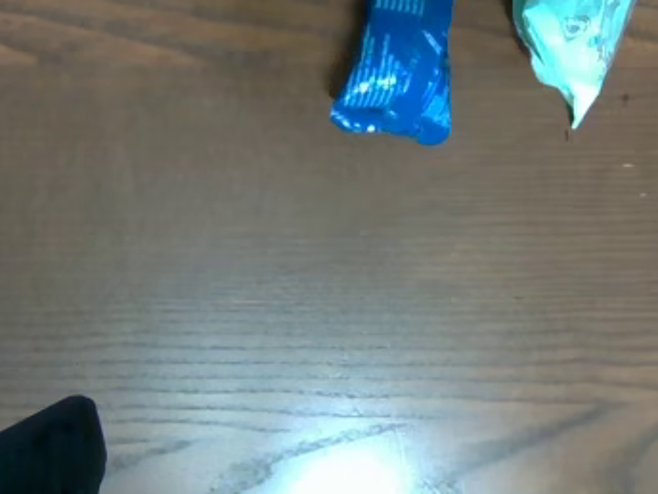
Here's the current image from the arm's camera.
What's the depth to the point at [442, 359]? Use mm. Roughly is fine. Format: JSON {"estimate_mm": 317}
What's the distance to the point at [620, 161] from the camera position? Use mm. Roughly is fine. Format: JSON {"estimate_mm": 311}
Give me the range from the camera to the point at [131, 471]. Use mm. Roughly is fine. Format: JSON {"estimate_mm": 318}
